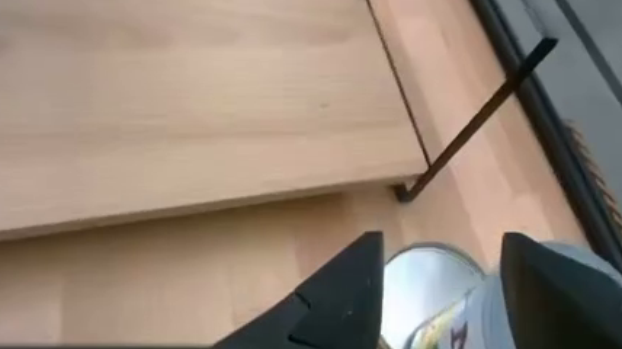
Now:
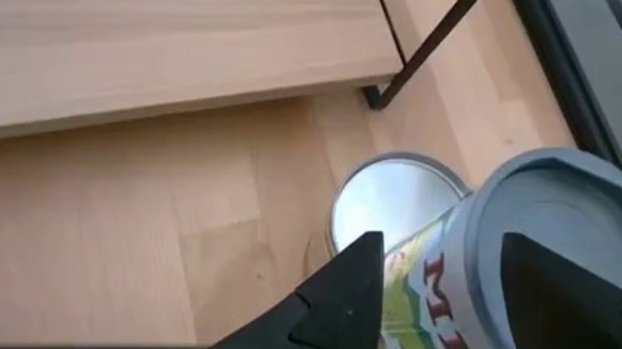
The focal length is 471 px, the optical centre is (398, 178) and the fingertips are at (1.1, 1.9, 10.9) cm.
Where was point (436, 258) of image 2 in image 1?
[461, 326]
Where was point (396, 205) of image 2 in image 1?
[425, 288]
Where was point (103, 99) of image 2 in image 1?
[180, 195]
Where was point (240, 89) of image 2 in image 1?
[287, 186]
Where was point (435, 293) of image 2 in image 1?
out of view
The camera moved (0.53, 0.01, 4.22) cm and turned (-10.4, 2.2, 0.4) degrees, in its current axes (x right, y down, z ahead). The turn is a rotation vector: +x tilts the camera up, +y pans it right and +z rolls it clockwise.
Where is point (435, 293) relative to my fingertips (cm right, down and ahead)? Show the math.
Match in image 1: out of view, so can't triangulate
Estimated depth ~ 11.9 cm
Right of the camera = (x - centre x) * depth / focal length = (435 - 398) * 11.9 / 471 = 0.9 cm
Down from the camera = (y - centre y) * depth / focal length = (293 - 178) * 11.9 / 471 = 2.9 cm
From the fingertips = (right, down, depth) - fingertips = (0.9, 2.9, 11.9) - (1.1, 1.9, 10.9) = (-0.2, 1.0, 1.0) cm
If I closed now, would that point be between the fingertips? maybe
